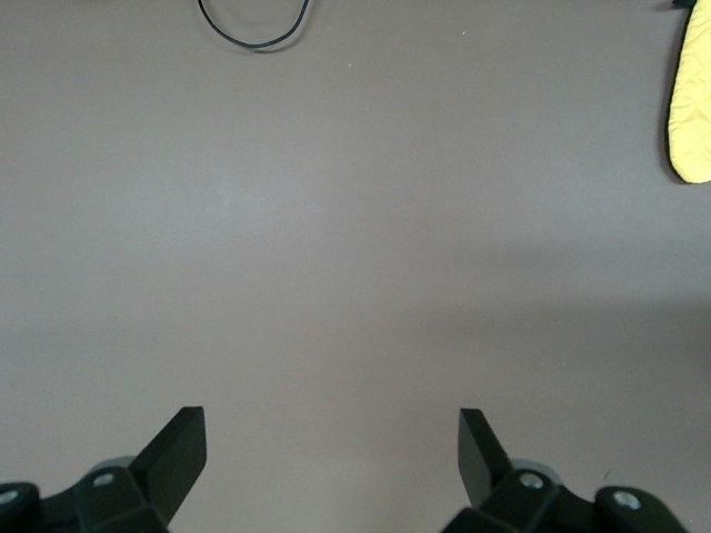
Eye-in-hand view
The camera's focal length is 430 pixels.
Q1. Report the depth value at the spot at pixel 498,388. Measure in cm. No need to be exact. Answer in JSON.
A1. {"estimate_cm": 61}

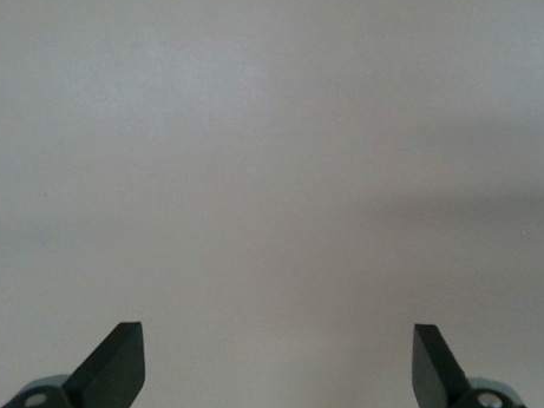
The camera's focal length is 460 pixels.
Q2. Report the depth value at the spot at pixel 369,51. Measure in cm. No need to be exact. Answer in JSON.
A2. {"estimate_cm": 56}

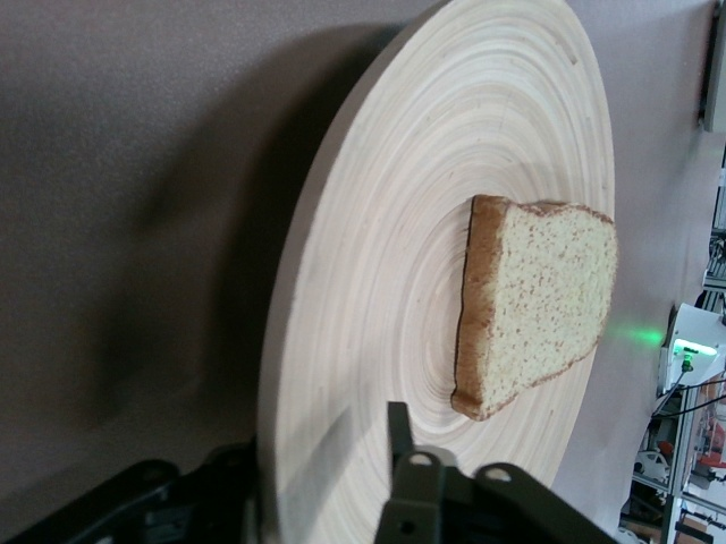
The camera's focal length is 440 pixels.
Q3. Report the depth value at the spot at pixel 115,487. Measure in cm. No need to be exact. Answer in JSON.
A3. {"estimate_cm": 11}

